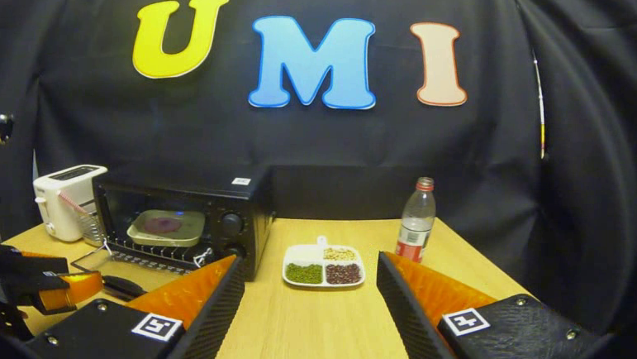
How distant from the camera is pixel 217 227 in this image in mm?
401

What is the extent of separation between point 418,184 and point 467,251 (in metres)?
0.291

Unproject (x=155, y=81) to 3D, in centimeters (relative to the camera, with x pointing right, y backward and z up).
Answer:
(-45.7, -58.8, 29.9)

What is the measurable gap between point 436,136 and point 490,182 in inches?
10.12

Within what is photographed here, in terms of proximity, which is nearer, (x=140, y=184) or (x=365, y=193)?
(x=140, y=184)

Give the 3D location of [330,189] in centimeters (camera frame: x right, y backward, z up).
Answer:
(3.0, -68.6, -2.9)

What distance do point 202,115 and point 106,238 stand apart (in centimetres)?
42.5

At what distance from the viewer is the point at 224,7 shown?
1.811ft

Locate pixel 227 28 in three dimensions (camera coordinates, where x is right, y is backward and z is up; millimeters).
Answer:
(-243, -568, 453)

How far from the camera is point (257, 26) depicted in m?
0.570

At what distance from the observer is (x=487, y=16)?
580 millimetres

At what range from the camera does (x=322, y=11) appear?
1.883 ft

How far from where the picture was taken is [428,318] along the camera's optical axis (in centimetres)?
8.1

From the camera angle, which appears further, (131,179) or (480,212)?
(480,212)

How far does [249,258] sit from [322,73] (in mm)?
505

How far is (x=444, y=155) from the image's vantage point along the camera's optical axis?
0.681 meters

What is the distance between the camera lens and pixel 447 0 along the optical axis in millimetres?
575

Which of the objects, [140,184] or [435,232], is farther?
[435,232]

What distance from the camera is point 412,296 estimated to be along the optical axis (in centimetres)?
10.0

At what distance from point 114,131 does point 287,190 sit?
57.4cm

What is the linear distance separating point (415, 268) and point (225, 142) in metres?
0.613
